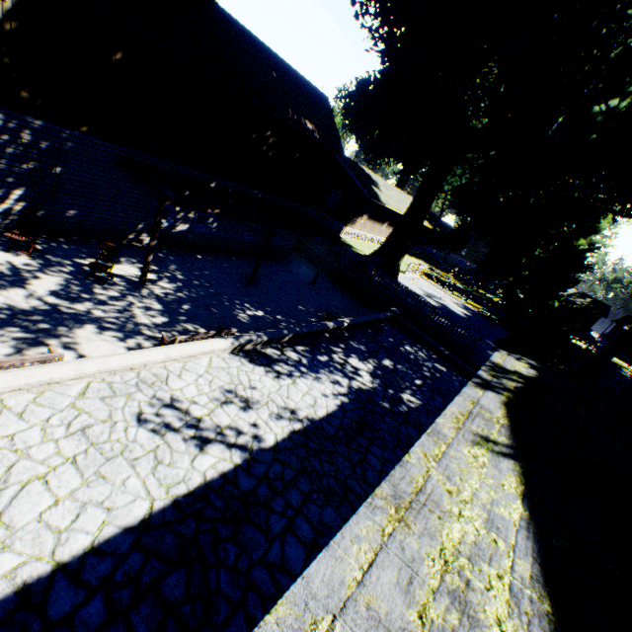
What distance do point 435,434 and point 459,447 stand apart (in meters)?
0.26

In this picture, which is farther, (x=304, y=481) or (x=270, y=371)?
(x=270, y=371)

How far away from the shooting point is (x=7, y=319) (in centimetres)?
718

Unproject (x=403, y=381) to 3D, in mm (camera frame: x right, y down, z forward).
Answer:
(3047, 2289, 11016)

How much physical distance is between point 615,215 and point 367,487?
21845 mm

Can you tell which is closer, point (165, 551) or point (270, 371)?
point (165, 551)

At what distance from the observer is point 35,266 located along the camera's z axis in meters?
9.11

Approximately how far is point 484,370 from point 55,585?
7.01 meters

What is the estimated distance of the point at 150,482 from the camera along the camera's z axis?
468 cm

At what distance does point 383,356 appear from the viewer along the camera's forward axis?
1201cm

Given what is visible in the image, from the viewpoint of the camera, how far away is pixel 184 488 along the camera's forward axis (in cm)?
482

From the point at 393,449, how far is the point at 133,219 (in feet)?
40.7

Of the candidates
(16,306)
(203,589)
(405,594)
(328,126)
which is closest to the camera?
(405,594)

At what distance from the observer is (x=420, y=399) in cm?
1048

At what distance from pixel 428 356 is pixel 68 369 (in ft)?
41.7

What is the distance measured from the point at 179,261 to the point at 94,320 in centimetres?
564

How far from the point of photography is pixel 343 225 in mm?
30641

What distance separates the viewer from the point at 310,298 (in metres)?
16.5

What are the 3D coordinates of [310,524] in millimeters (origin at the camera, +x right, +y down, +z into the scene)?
(-90, 3449, 5219)

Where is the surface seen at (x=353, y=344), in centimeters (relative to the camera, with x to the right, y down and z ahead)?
(138, 105, 1176)

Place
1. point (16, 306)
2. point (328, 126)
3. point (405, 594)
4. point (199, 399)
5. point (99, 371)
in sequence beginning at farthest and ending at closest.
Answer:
point (328, 126) > point (16, 306) > point (199, 399) > point (99, 371) > point (405, 594)

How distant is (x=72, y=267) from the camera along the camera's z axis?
9.85 m

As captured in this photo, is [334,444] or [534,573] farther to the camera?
[334,444]
